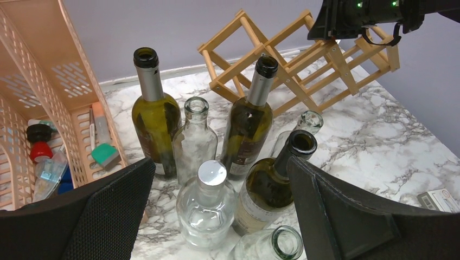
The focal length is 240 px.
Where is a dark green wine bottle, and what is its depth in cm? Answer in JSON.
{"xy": [249, 121], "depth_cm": 36.1}
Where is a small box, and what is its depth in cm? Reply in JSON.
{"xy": [436, 200], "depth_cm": 51.2}
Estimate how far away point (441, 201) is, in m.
0.510
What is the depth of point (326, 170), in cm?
55.9
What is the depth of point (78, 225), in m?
0.075
